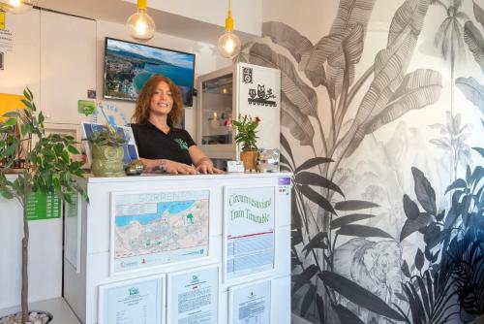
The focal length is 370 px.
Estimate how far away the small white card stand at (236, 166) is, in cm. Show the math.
Opposite edges: (226, 166), (243, 166)
True size ≈ 9.7 cm
Size in pixels = 243 − 226 = 17 px
Distance = focal length × true size / size in pixels = 370 × 9.7 / 17 = 211.1 cm
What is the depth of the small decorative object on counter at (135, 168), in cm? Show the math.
Opposite edges: (125, 168), (143, 168)
True size ≈ 8.9 cm
Size in pixels = 143 − 125 = 18 px
Distance = focal length × true size / size in pixels = 370 × 8.9 / 18 = 182.9 cm
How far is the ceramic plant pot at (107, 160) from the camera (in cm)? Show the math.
Opposite edges: (91, 161), (123, 161)
True size ≈ 14.3 cm
Size in pixels = 123 − 91 = 32 px
Distance = focal length × true size / size in pixels = 370 × 14.3 / 32 = 165.3 cm
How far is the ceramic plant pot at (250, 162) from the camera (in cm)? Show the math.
Opposite edges: (250, 150), (249, 171)
True size ≈ 13.0 cm
Size in pixels = √((250 − 249)² + (171 − 150)²) = 21 px
Distance = focal length × true size / size in pixels = 370 × 13.0 / 21 = 229.0 cm
